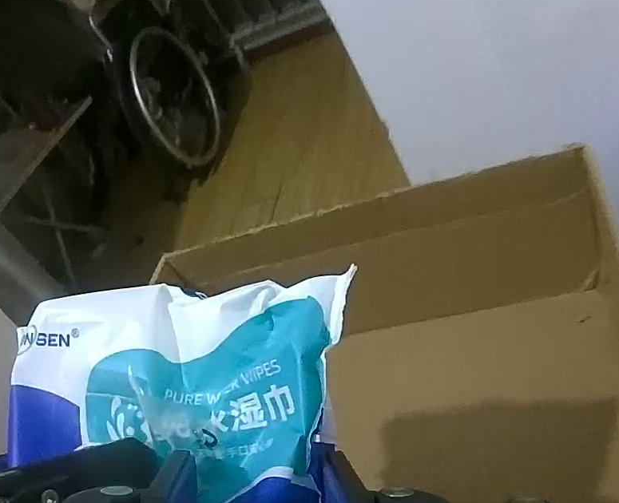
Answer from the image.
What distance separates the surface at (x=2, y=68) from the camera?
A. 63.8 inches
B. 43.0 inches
A. 63.8 inches
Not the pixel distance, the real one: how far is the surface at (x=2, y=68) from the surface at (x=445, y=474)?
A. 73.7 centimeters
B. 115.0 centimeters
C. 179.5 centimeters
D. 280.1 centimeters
C. 179.5 centimeters
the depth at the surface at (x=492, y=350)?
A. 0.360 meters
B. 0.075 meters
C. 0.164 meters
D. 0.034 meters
A. 0.360 meters
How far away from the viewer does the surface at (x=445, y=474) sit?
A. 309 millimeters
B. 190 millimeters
A. 309 millimeters
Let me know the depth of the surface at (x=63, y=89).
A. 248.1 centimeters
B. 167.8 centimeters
B. 167.8 centimeters
